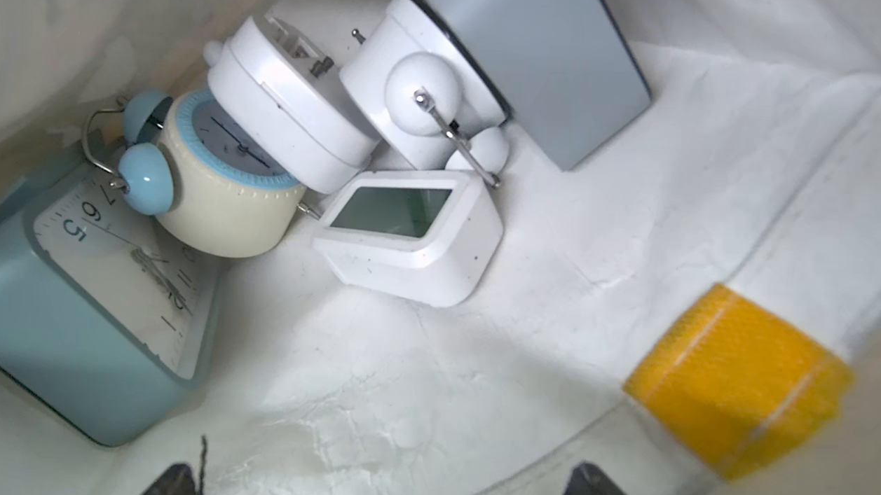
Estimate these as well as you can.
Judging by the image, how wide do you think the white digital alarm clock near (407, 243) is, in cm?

Around 5.6cm across.

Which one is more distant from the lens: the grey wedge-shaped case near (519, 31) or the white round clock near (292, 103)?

I think the white round clock.

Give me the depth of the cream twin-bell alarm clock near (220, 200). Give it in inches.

Close to 9.3in.

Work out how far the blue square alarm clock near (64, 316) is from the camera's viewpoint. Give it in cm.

I'd say 17.4cm.

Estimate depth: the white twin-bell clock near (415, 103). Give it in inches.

Approximately 7.9in.

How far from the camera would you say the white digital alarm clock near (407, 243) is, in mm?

The depth is 198mm.

